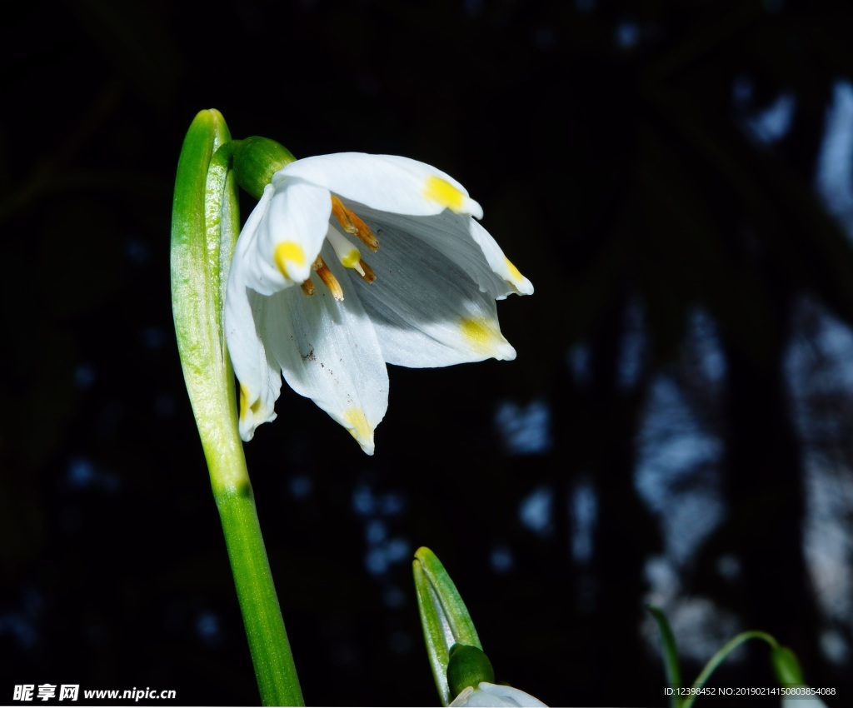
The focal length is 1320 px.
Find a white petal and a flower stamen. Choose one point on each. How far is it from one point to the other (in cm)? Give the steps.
White petal: at (331, 354), depth ≈ 11.2 cm
Flower stamen: at (353, 223), depth ≈ 11.1 cm
Gap in the image plane ≈ 1.1 cm
Depth gap = 11.2 - 11.1 = 0.1 cm
Total distance = √(gap in the image plane² + depth gap²) = √(1.1² + 0.1²) = 1.1 cm
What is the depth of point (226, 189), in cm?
9.9
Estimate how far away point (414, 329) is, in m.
0.116
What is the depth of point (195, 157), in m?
0.098
